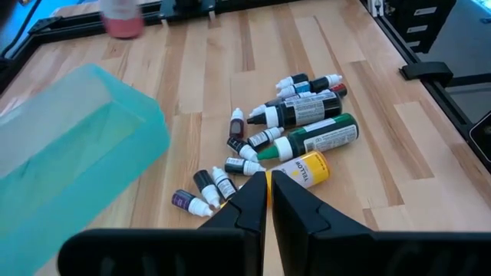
If the green bottle located at (330, 133) were pushed sideways toward the image's nearest edge, would it go right or left?
A) left
B) right
Answer: B) right
When listing objects in order starting from the image's right edge, does the yellow bottle located at (305, 169) come before or after the gripper?
A) after
B) before
Answer: B) before
